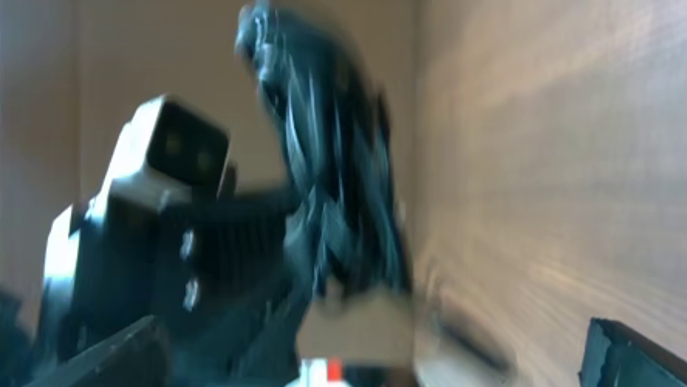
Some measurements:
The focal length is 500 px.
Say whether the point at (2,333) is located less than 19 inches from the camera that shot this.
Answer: yes
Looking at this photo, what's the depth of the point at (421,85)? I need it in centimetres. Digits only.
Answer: 83.7
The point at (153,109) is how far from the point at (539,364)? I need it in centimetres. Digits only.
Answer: 33.0
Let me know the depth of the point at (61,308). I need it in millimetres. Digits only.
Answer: 179
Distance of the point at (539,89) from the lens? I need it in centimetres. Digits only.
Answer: 37.7
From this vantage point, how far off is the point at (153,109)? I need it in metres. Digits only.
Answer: 0.239
